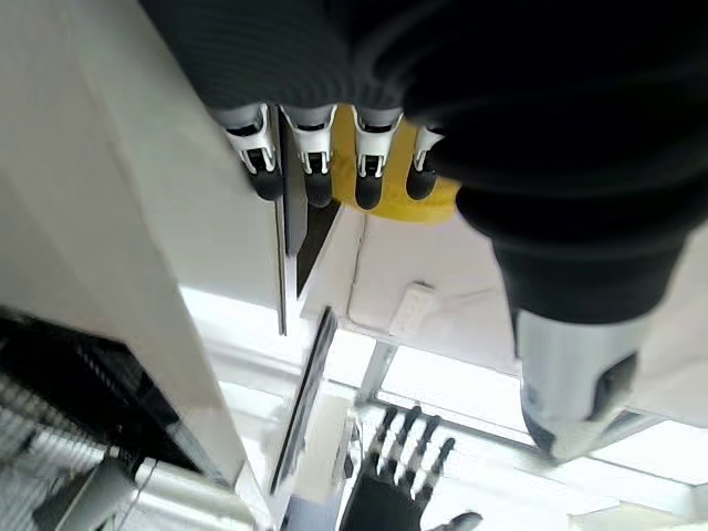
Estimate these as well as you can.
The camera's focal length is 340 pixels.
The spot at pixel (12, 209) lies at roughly 18.7 centimetres from the camera.
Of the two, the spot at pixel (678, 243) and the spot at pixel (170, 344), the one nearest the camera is the spot at pixel (678, 243).
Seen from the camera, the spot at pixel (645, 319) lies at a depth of 8.3 centimetres.
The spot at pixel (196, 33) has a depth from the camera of 6.2 centimetres.
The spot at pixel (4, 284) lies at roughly 26.9 centimetres from the camera.
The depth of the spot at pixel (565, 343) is 10.1 centimetres.
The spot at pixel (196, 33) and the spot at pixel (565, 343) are 11.5 centimetres apart.
